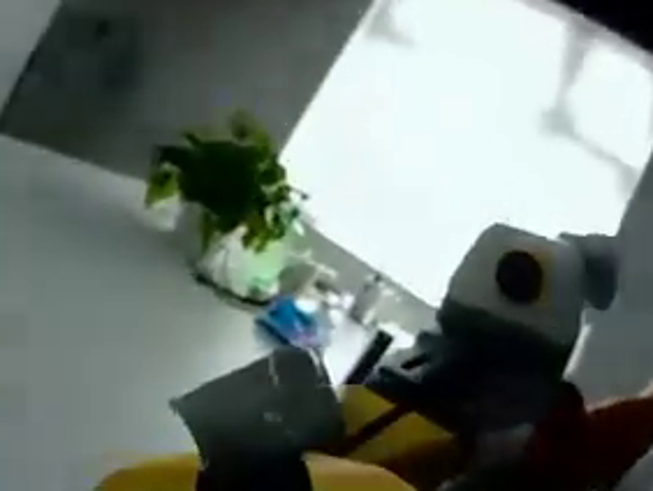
potted plant pixel - [232, 179]
